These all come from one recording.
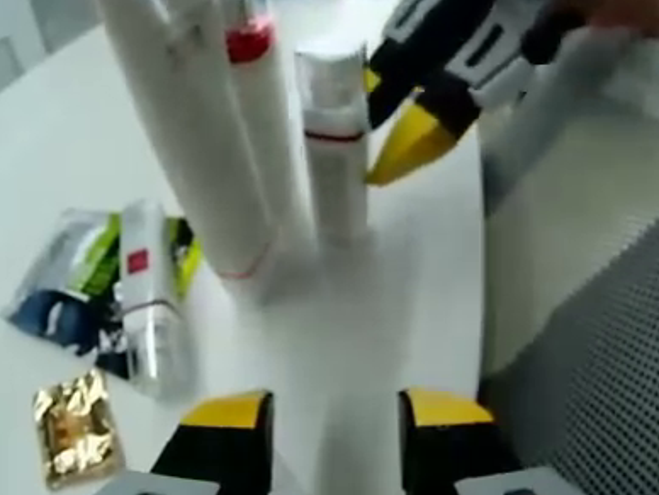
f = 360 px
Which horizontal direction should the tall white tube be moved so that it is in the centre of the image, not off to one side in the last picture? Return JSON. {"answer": "right"}
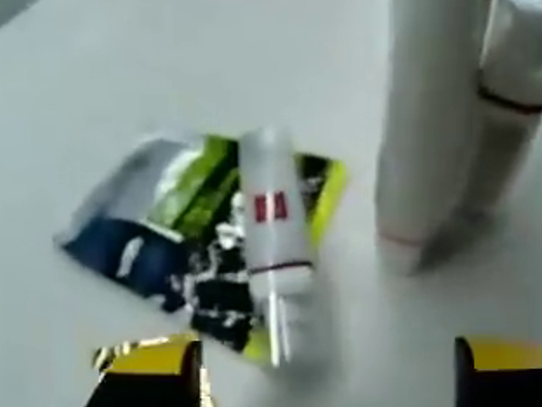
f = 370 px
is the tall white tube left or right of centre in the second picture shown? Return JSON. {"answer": "right"}
